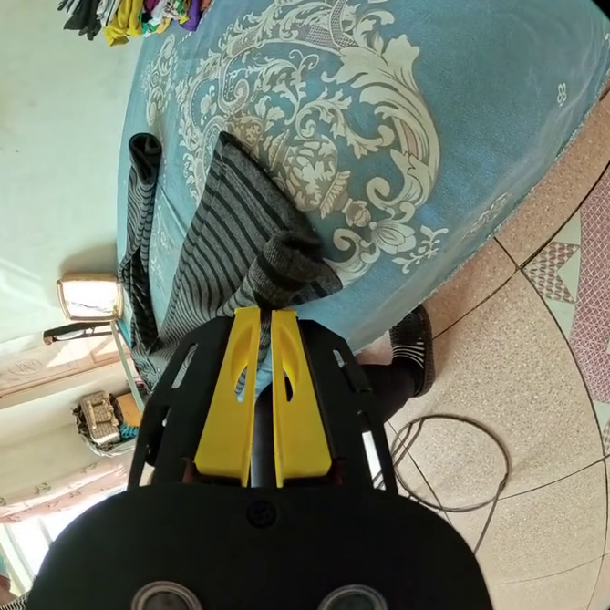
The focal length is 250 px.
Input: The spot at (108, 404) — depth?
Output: 216.2 cm
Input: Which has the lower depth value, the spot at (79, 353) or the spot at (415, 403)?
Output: The spot at (415, 403)
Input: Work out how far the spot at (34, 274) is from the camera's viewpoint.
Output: 84.9 cm
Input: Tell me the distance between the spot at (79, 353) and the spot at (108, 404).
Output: 84.0 cm
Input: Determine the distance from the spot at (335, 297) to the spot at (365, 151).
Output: 14.2 cm
